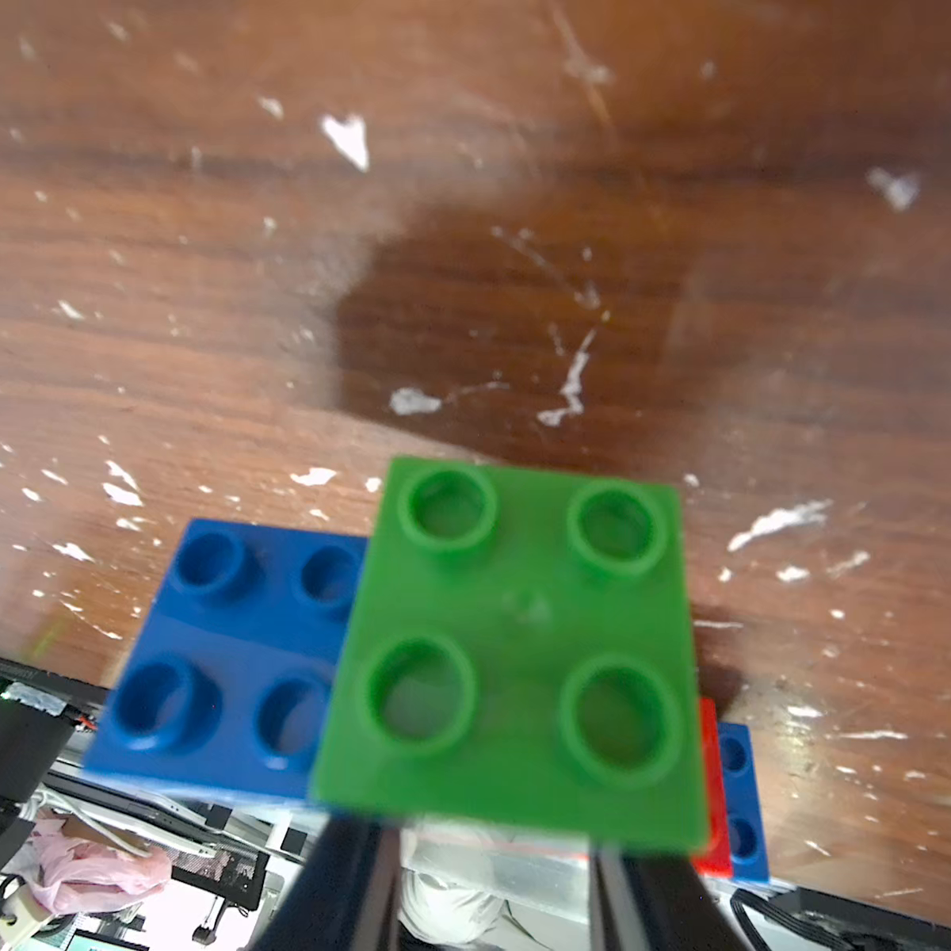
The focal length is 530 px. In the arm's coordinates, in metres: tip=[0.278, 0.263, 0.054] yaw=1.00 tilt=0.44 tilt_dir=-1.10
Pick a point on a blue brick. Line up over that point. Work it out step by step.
Blue brick: at (211, 724)
Going straight down, the gripper lands at: (518, 593)
Gap right in the picture ≈ -0.028 m
Gap up in the picture ≈ 0.042 m (measured in the arm's xy plane; from this camera angle, the point appears below the landing spot)
Picture right, in the arm's axes = (cos(yaw), sin(yaw)) = (cos(1.00), sin(1.00)) = (0.540, 0.841)
Picture up, in the arm's axes = (-sin(yaw), cos(yaw)) = (-0.841, 0.540)
Move = gap right × picture right + gap up × picture up = -0.028 × (0.540, 0.841) + 0.042 × (-0.841, 0.540) = (-0.050, -0.001) m
Goal = tip + move = (0.278, 0.263) + (-0.050, -0.001) = (0.228, 0.262) m
Distance to move = √((-0.050)² + (-0.001)²) = 0.050 m
Lined up to begin with (within 0.02 m)? 0.050 ≥ 0.02, so no
